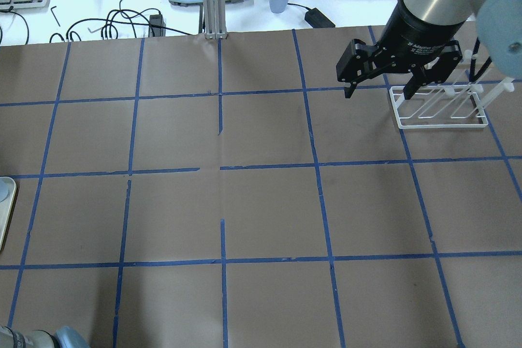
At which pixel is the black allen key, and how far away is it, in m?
(53, 7), 1.290 m
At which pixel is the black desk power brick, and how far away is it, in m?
(313, 16), 1.166 m
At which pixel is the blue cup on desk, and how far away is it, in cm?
(276, 6), 118.2 cm
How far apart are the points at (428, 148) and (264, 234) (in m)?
0.49
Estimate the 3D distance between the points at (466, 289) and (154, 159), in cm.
78.3
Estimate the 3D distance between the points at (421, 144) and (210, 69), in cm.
61.8
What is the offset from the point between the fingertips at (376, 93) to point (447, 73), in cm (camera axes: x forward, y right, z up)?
-7.3, 6.2, 1.0
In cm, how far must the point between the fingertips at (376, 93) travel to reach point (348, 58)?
10.5
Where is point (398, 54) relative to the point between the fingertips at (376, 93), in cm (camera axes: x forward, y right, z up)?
-12.1, -3.1, 1.9
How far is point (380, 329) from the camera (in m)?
0.71
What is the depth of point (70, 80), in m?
1.03
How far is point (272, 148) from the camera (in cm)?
90.2
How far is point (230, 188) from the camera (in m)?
0.86
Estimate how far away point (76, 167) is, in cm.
90.9
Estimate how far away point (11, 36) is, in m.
1.24
